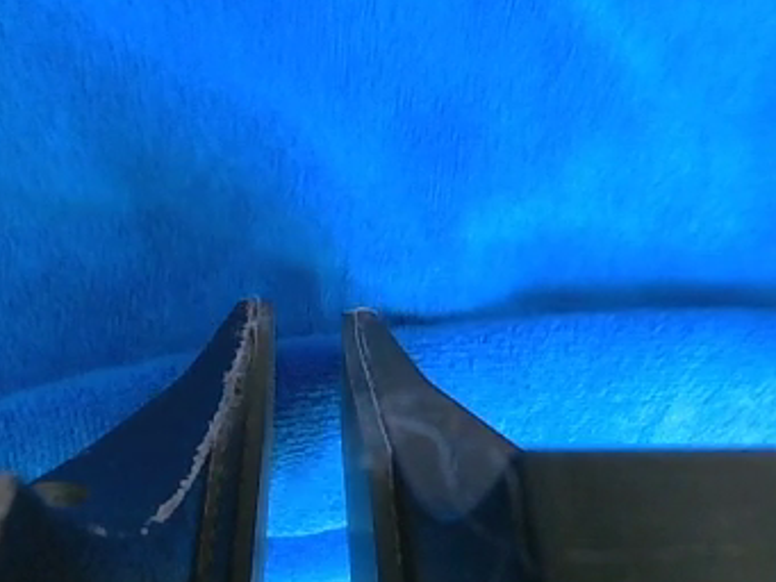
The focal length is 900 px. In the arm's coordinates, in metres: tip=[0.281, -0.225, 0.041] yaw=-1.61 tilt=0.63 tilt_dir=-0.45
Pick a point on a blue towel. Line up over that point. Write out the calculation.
Blue towel: pixel (670, 130)
Where the gripper would land: (275, 287)
Gap right in the picture ≈ 0.082 m
Gap up in the picture ≈ 0.026 m
Picture right, in the arm's axes = (cos(yaw), sin(yaw)) = (cos(-1.61), sin(-1.61)) = (-0.039, -0.999)
Picture up, in the arm's axes = (-sin(yaw), cos(yaw)) = (0.999, -0.039)
Move = gap right · picture right + gap up · picture up = 0.082 · (-0.039, -0.999) + 0.026 · (0.999, -0.039) = (0.023, -0.083) m
Goal = tip + move = (0.281, -0.225) + (0.023, -0.083) = (0.304, -0.308) m
Length of the move = √(0.023² + (-0.083)²) = 0.086 m
Lined up before moving (within 0.02 m)? 0.086 ≥ 0.02, so no
